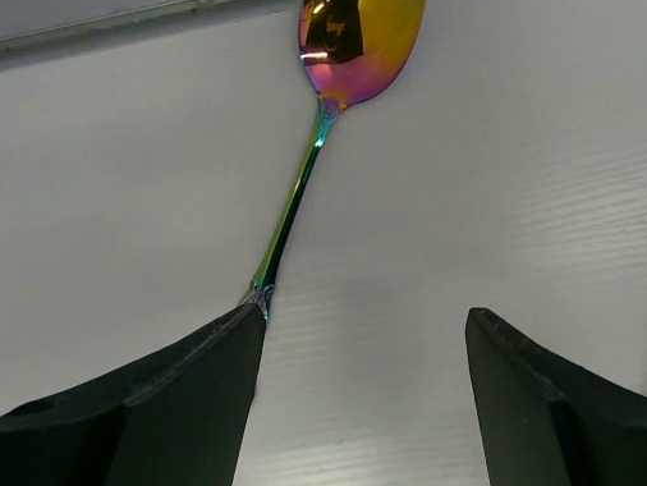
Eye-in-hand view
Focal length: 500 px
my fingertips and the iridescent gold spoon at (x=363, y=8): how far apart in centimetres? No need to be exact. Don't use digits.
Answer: Ten centimetres
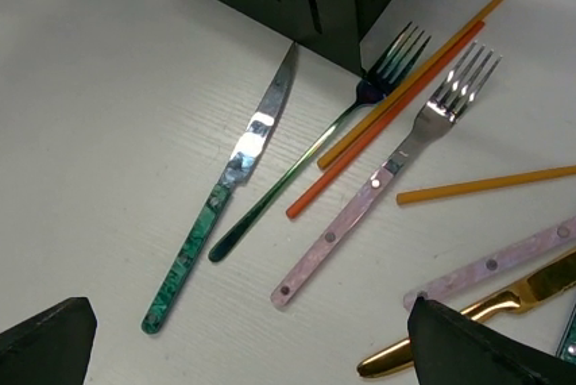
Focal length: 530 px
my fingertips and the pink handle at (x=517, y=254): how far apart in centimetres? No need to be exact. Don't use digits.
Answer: Twenty-four centimetres
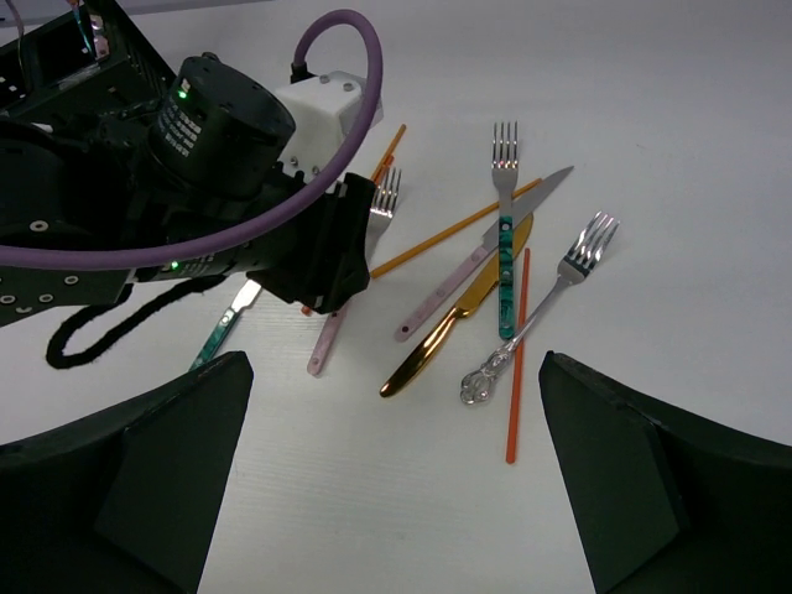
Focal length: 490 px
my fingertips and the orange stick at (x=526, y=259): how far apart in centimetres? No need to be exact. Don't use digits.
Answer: Thirty-one centimetres
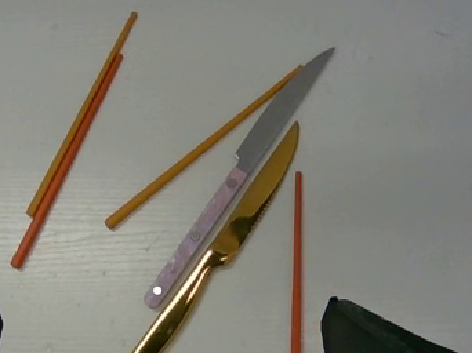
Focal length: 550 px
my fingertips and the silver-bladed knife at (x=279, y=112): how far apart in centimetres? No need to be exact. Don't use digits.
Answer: Twenty-eight centimetres
